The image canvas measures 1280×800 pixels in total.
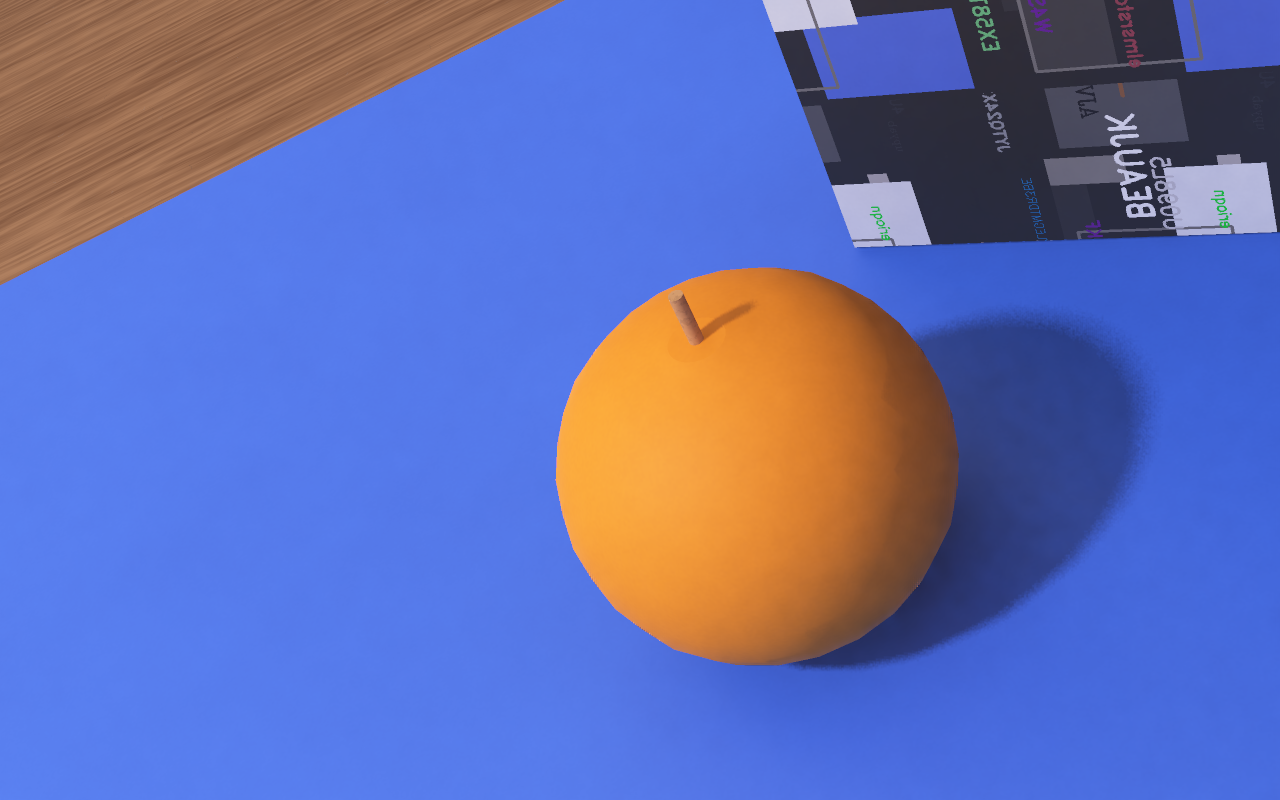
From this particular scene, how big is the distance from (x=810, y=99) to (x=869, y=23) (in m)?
0.02

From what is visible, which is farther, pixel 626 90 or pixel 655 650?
pixel 626 90

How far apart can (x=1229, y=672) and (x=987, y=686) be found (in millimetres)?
39

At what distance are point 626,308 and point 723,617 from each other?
0.13 meters

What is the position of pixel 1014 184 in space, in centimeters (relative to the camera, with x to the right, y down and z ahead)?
(7.4, -4.2, 36.5)

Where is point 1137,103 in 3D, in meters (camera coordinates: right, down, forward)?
(0.091, -0.054, 0.340)

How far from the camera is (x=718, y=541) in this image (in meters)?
0.29

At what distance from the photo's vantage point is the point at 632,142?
44.7cm

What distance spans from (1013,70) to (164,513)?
20.9 centimetres

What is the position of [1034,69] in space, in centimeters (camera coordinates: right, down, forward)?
(7.3, -6.1, 34.1)

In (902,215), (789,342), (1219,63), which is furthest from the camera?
(902,215)

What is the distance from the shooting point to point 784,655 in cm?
30.3

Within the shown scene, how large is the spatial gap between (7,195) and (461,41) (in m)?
0.52

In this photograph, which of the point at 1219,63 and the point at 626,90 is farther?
the point at 626,90

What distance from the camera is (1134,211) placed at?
0.36m

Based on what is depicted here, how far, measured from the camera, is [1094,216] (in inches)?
14.36

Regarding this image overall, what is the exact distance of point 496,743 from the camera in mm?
337

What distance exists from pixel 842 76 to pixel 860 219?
0.04 m

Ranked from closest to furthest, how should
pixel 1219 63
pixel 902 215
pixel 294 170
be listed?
pixel 1219 63, pixel 902 215, pixel 294 170

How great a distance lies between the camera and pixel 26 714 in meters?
0.39

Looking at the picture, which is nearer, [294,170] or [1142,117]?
[1142,117]

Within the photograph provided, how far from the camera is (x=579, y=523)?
30.3cm

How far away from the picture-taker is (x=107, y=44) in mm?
2097
